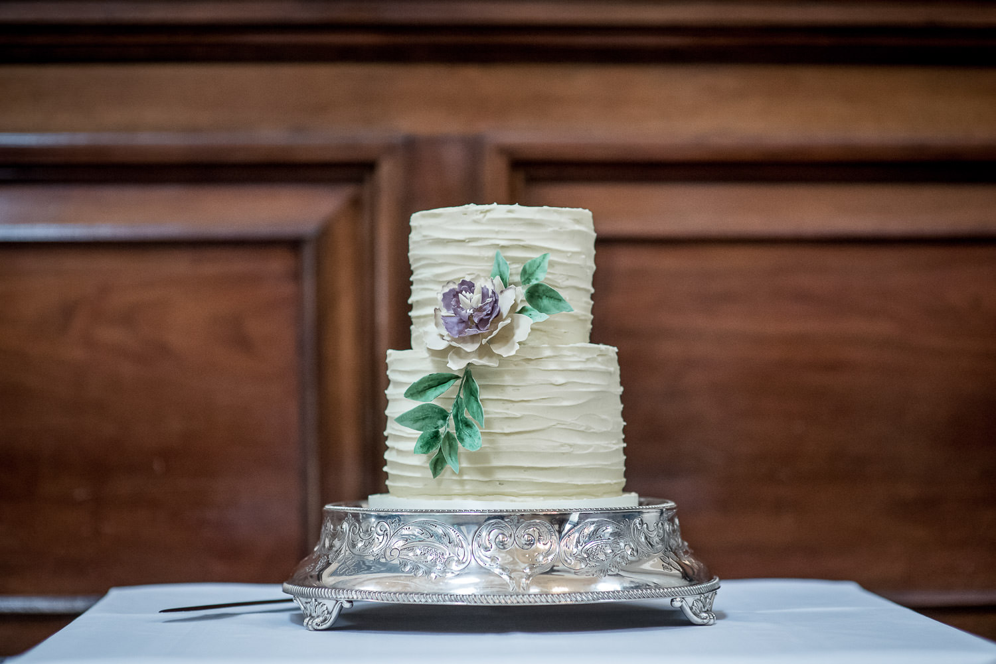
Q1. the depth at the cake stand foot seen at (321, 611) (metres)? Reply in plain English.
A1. It's about 1.26 metres away.

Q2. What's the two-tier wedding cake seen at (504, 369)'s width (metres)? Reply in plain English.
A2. My estimate is 0.21 metres.

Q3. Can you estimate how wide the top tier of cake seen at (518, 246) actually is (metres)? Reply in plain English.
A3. About 0.17 metres, judging by the image.

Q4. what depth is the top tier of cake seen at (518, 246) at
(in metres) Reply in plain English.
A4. Estimated at 1.32 metres.

